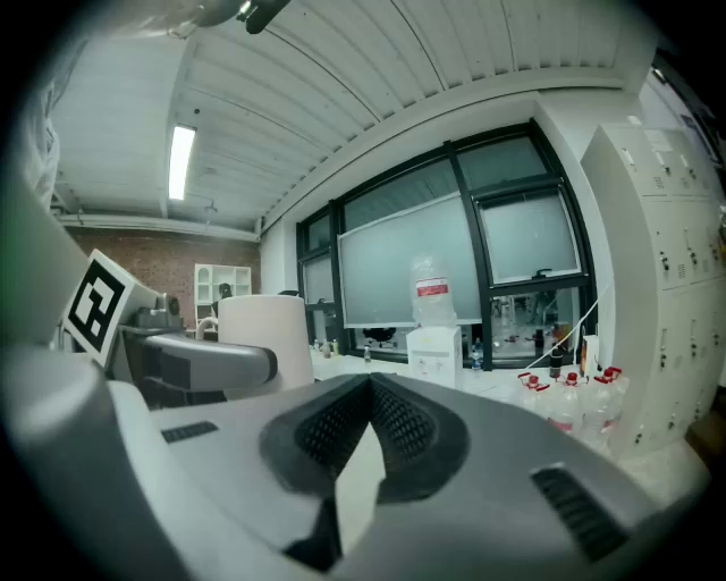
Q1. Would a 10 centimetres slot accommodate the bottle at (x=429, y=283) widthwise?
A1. no

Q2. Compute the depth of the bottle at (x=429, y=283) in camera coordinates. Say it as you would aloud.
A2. ninety-nine centimetres

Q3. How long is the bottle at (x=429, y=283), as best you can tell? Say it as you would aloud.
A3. forty-three centimetres

